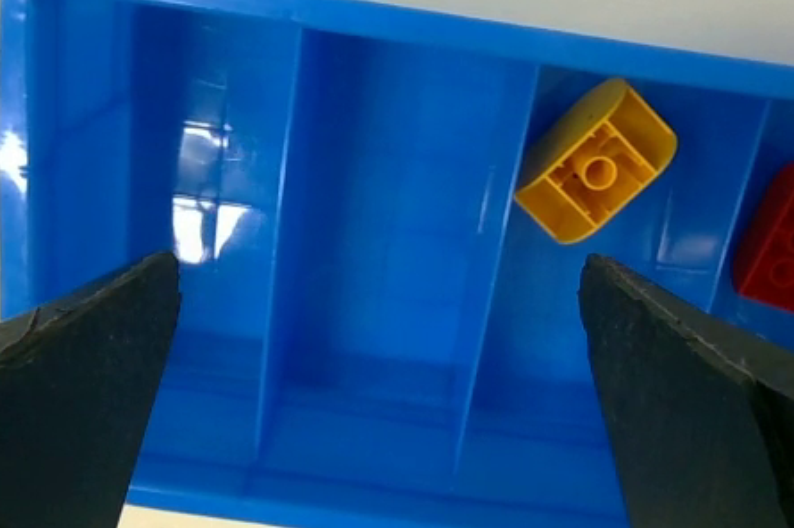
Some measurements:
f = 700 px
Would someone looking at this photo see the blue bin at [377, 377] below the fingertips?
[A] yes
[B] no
A
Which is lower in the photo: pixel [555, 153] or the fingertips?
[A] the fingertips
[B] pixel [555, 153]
A
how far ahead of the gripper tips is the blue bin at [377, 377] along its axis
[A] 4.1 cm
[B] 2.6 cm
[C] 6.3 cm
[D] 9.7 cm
C
